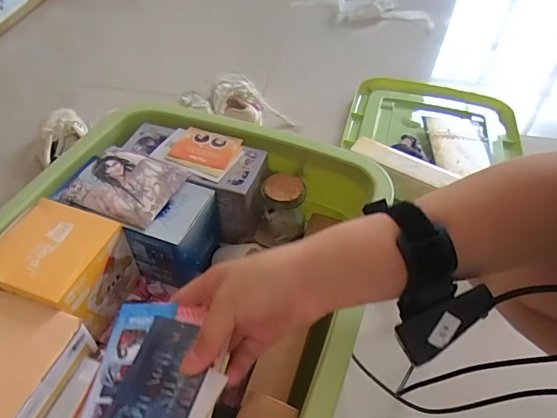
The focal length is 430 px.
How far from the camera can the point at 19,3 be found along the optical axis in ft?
3.949

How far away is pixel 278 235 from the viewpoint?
0.505m

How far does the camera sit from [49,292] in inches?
13.78

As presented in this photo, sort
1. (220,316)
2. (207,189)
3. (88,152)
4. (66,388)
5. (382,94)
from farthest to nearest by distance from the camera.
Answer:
(382,94) > (88,152) > (207,189) > (66,388) > (220,316)

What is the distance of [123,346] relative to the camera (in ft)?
1.081

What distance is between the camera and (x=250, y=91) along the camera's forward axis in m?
0.866

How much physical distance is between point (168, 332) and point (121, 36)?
4.963 ft

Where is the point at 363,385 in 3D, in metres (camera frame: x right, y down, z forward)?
(0.114, 0.236, 0.578)

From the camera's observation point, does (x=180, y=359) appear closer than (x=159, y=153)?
Yes

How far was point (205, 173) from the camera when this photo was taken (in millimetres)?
455

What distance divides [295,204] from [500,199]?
208 millimetres

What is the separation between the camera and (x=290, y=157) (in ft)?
1.586

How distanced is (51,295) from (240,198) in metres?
0.191

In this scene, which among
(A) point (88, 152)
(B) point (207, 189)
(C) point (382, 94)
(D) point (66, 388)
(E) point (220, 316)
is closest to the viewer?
(E) point (220, 316)

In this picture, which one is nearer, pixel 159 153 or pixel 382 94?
pixel 159 153

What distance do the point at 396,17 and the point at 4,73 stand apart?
1089mm

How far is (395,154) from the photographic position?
2.490ft

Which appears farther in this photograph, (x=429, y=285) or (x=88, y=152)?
(x=88, y=152)

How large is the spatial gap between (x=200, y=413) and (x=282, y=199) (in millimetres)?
235

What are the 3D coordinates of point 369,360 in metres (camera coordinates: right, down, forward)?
(0.118, 0.197, 0.559)

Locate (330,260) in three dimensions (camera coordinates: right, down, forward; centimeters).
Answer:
(3.5, 3.4, 29.0)

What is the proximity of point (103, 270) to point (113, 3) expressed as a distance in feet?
4.651

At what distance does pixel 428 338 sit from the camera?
11.52 inches
